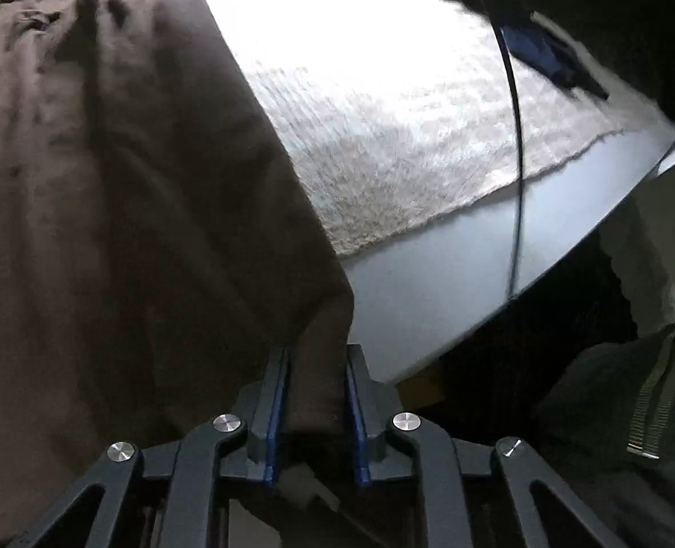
Which is nearer to the camera, would you say: point (437, 459) or point (486, 282)? point (437, 459)
Is point (101, 260) farther from the camera than point (365, 274)? No.
I'd like the distance from the camera to point (348, 70). Use m. 0.232
